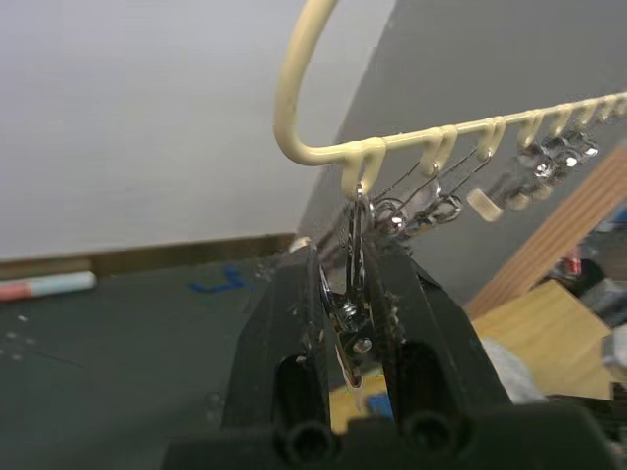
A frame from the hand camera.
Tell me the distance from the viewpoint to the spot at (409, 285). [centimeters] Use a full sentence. The spot at (409, 285) appears at a camera distance of 7.5 cm.
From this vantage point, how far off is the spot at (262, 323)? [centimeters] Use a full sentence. The camera is separated from the spot at (262, 323) by 7.3 cm.
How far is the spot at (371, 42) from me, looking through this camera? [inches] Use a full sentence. Measured from the camera, the spot at (371, 42) is 37.6 in away.
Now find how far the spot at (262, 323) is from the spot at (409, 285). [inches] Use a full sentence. The 3D distance between the spot at (409, 285) and the spot at (262, 323) comes to 1.1 in.
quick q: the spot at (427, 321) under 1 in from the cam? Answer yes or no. no
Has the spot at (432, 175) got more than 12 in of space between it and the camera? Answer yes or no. no
